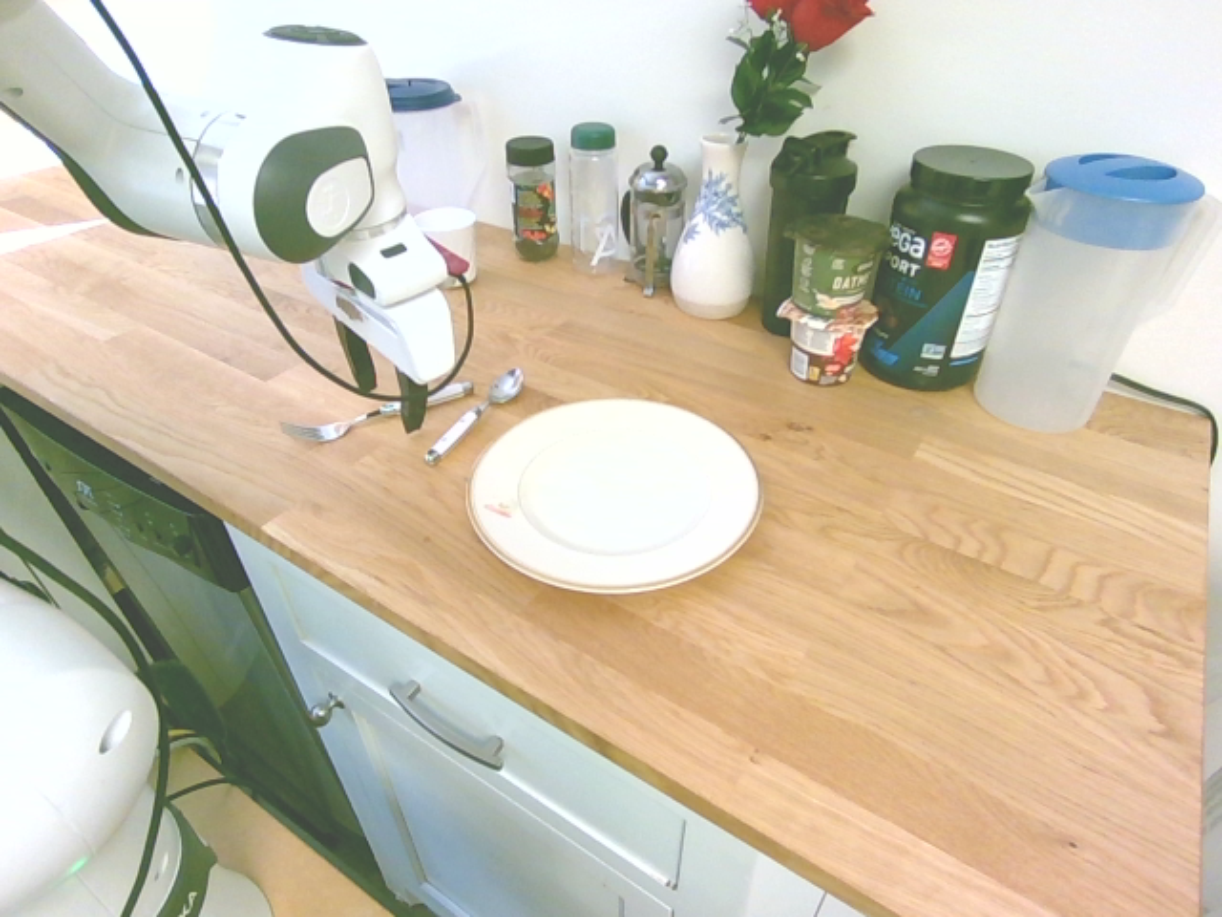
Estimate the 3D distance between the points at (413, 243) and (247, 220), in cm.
15.0
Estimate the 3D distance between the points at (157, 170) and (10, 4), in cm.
17.7
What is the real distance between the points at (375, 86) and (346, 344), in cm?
27.0
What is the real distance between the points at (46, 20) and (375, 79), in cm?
19.1
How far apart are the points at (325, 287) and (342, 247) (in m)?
0.115
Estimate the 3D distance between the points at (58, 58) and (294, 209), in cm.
14.1
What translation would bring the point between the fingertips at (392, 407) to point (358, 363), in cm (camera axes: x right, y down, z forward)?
-3.2, -4.3, -1.0
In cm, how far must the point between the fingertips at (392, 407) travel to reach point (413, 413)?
6.1
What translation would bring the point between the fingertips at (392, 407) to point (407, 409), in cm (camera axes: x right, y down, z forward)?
3.1, 0.6, -5.8
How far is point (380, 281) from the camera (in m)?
0.582
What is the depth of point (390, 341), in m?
0.641
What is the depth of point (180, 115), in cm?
48.6
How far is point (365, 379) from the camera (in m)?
0.772
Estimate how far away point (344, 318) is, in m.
0.692
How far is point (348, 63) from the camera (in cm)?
51.4
